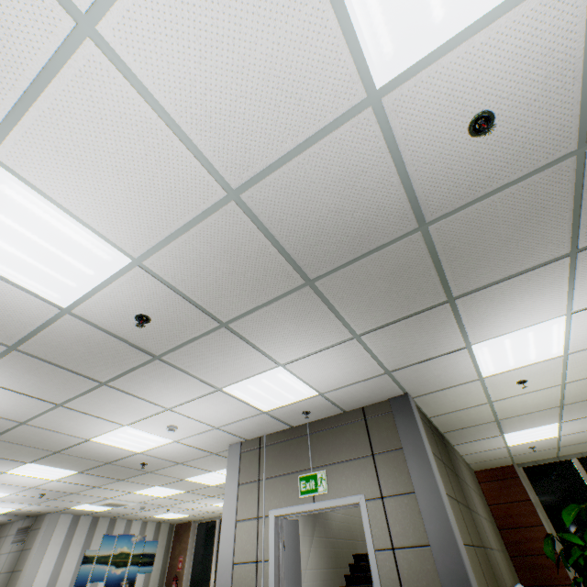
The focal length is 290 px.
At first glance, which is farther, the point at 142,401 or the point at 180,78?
the point at 142,401

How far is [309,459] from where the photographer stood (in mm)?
4574

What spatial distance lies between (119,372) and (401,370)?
137 inches

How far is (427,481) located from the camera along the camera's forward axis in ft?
11.7

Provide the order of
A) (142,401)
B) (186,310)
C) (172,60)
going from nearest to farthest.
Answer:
1. (172,60)
2. (186,310)
3. (142,401)

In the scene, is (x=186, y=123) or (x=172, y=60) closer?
(x=172, y=60)

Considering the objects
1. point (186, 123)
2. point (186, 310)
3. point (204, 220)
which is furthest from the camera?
point (186, 310)

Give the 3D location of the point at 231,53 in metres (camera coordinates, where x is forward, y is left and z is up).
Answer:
(1.43, 0.30, 1.17)

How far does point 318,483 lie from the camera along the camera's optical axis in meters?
4.26

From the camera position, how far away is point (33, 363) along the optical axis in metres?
3.27

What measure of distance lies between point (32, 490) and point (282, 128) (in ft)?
33.8

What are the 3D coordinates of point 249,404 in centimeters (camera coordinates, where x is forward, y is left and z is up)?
(436, 66, -166)

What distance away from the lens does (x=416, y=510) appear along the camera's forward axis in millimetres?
3506

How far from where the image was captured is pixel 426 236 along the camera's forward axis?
2295 millimetres

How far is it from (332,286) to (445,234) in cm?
98

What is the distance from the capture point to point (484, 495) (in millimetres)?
7801

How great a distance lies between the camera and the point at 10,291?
248 cm

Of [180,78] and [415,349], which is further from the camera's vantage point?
[415,349]

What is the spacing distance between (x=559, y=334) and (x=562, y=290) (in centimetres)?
89

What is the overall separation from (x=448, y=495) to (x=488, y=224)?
3614 millimetres

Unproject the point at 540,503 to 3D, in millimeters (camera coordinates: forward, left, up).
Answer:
(7281, -6132, -5222)

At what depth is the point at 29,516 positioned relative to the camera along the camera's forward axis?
385 inches

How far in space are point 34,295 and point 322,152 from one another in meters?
2.68
